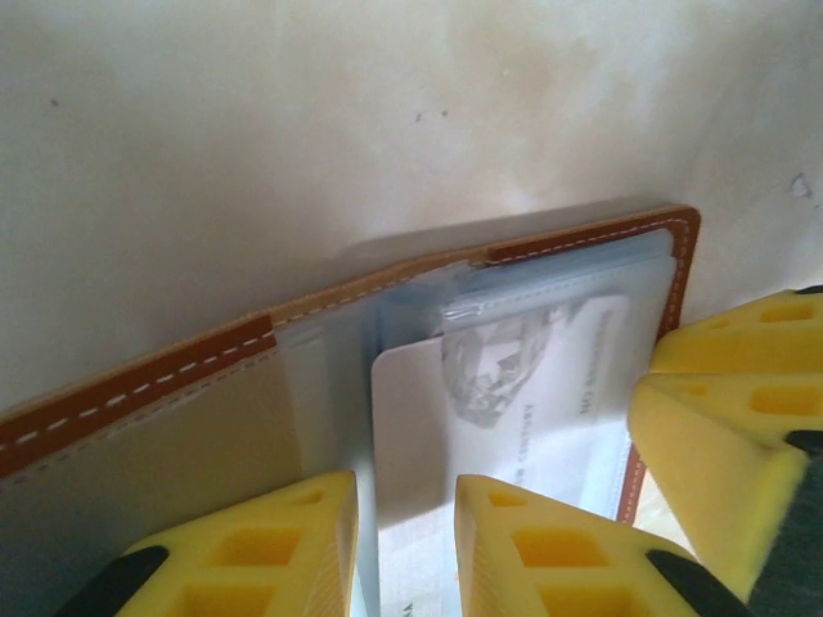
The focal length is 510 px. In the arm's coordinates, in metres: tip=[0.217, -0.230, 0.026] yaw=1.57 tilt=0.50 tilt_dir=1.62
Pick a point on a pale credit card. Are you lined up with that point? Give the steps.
Pale credit card: at (425, 411)
Where the gripper would land: (402, 490)
Error right in the image ≈ 0.005 m
Error up in the image ≈ 0.017 m
Image right, in the arm's axes = (cos(yaw), sin(yaw)) = (cos(1.57), sin(1.57)) = (0.001, 1.000)
Image up, in the arm's axes = (-sin(yaw), cos(yaw)) = (-1.000, 0.001)
Move = error right · image right + error up · image up = 0.005 · (0.001, 1.000) + 0.017 · (-1.000, 0.001) = (-0.017, 0.005) m
New position = tip + move = (0.217, -0.230) + (-0.017, 0.005) = (0.200, -0.225) m
Length of the move = √((-0.017)² + 0.005²) = 0.018 m
Lined up (within 0.02 m)? 0.018 < 0.02, so yes
